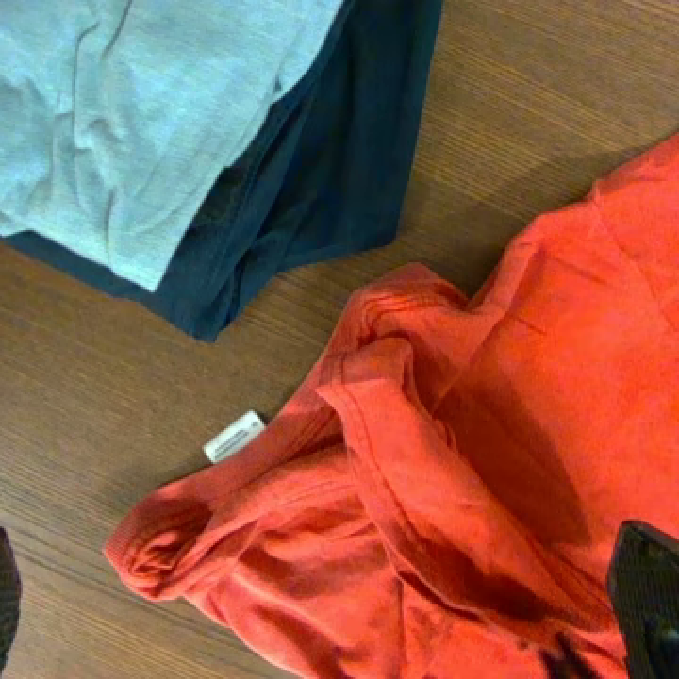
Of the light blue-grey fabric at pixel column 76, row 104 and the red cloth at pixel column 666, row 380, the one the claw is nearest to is the light blue-grey fabric.
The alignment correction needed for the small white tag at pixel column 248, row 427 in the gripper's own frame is 4cm left and 11cm down.
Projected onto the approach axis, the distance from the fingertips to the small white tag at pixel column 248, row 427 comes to 19cm.
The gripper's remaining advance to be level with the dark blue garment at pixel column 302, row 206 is 21cm.
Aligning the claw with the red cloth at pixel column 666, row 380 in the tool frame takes 17cm right and 8cm down.
